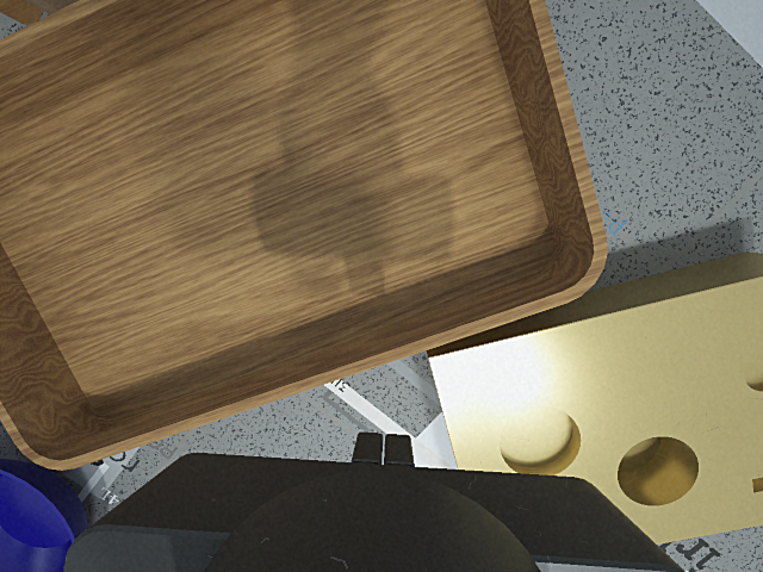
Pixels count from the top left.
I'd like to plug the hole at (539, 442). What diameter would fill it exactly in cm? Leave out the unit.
4.8
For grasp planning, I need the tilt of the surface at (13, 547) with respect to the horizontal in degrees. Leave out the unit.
35
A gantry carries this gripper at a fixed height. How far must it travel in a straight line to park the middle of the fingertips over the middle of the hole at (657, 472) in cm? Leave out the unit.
17.2
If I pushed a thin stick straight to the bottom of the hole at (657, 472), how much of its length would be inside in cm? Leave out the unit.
2.9
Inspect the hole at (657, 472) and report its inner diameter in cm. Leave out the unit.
4.7
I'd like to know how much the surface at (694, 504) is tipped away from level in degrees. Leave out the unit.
0
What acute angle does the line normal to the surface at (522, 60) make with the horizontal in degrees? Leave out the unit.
0
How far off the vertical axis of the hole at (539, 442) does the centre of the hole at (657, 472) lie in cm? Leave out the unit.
7.3
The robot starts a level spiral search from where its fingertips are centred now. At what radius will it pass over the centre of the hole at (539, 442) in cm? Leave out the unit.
9.9
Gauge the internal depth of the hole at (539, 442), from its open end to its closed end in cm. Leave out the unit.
1.0
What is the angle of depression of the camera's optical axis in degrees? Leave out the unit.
80
